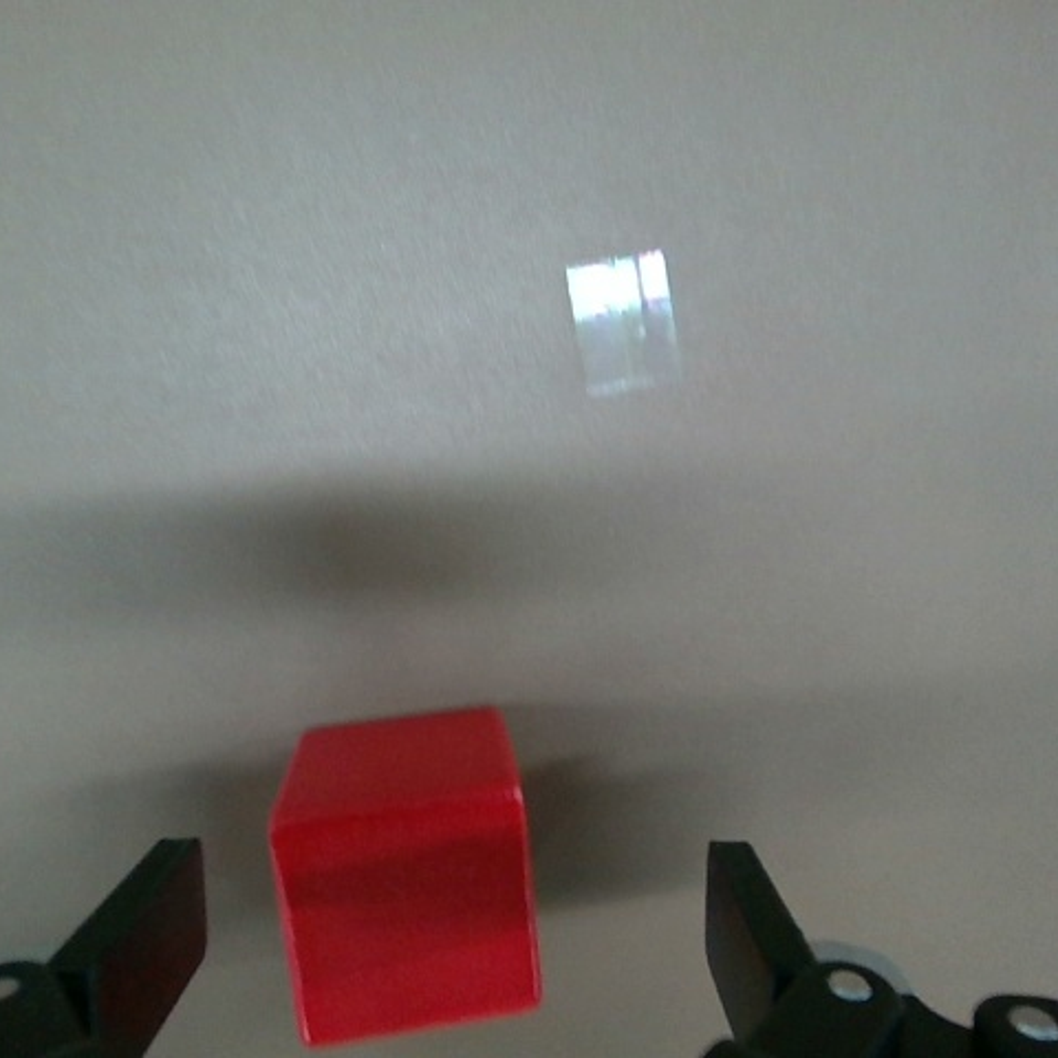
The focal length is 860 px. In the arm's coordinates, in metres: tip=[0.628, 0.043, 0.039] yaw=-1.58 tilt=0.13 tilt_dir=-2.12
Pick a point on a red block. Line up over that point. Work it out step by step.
Red block: at (406, 871)
Going straight down, the gripper lands at: (458, 861)
Offset right in the image ≈ -0.010 m
Offset up in the image ≈ -0.001 m
Image right, in the arm's axes = (cos(yaw), sin(yaw)) = (cos(-1.58), sin(-1.58)) = (-0.009, -1.000)
Image up, in the arm's axes = (-sin(yaw), cos(yaw)) = (1.000, -0.009)
Move = offset right · image right + offset up · image up = -0.010 · (-0.009, -1.000) + (-0.001) · (1.000, -0.009) = (-0.001, 0.010) m
Target = tip + move = (0.628, 0.043) + (-0.001, 0.010) = (0.627, 0.053) m
Distance to move = √((-0.001)² + 0.010²) = 0.010 m
Lined up before the move (within 0.02 m)? 0.010 < 0.02, so yes
